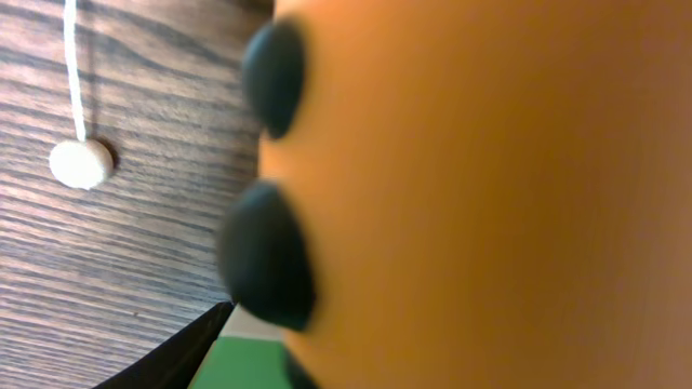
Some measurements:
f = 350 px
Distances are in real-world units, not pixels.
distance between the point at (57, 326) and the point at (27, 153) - 0.054 m
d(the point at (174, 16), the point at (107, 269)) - 0.071 m
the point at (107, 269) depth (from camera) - 0.099 m
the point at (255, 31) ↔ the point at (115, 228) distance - 0.065 m
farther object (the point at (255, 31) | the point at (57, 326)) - the point at (57, 326)
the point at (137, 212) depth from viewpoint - 0.092 m
